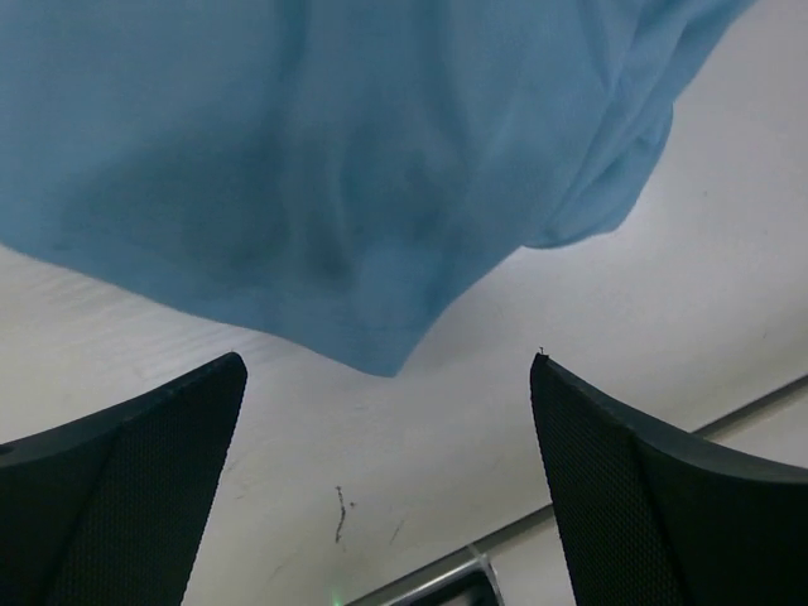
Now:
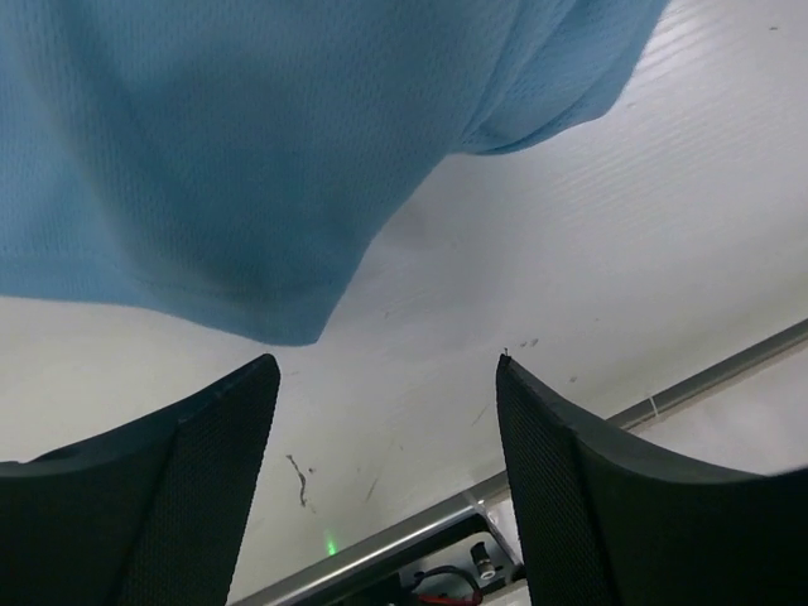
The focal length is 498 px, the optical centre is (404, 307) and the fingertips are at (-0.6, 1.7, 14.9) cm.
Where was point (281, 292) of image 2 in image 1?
[372, 330]
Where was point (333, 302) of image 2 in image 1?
[413, 345]
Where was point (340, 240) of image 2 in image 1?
[427, 299]
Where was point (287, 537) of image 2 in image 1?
[314, 575]
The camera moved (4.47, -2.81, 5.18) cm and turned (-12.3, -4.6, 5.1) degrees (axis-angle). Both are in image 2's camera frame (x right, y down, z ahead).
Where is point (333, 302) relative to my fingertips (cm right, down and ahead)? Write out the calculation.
Match in image 1: (413, 345)
Lens distortion: small
Without the rotation = (413, 345) rotated by (12.3, 4.6, -5.1) degrees = (452, 235)
Parallax in x = 452 - 333 = 119 px
Pixels from centre = 452 - 404 = 48 px
Depth = (focal length × move right - pixels from centre × move ahead) / parallax = (498 × 4.47 - 48 × 5.18) / 119 = (2226.06 - 248.64) / 119 = 1977.42 / 119 = 16.6 cm
Right of the camera = (x - centre x) × depth / focal length = (333 - 404) × 16.6 / 498 = -2.4 cm
Down from the camera = (y - centre y) × depth / focal length = (302 - 307) × 16.6 / 498 = -0.2 cm
From the fingertips = (right, down, depth) - fingertips = (-2.4, -0.2, 16.6) - (-0.6, 1.7, 14.9) = (-1.8, -1.9, 1.7) cm
Between the fingers? no
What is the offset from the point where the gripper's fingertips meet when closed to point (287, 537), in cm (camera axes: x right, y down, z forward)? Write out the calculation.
Match in image 1: (314, 575)
Lens distortion: small
Without the rotation = (314, 575) rotated by (12.3, 4.6, -5.1) degrees = (378, 452)
Parallax in x = 378 - 287 = 91 px
Pixels from centre = 378 - 404 = -26 px
Depth = (focal length × move right - pixels from centre × move ahead) / parallax = (498 × 4.47 - (-26) × 5.18) / 91 = (2226.06 - (-134.68)) / 91 = 2360.74 / 91 = 25.9 cm
Right of the camera = (x - centre x) × depth / focal length = (287 - 404) × 25.9 / 498 = -6.1 cm
Down from the camera = (y - centre y) × depth / focal length = (537 - 307) × 25.9 / 498 = 12.0 cm
From the fingertips = (right, down, depth) - fingertips = (-6.1, 12.0, 25.9) - (-0.6, 1.7, 14.9) = (-5.5, 10.3, 11.0) cm
Between the fingers? no
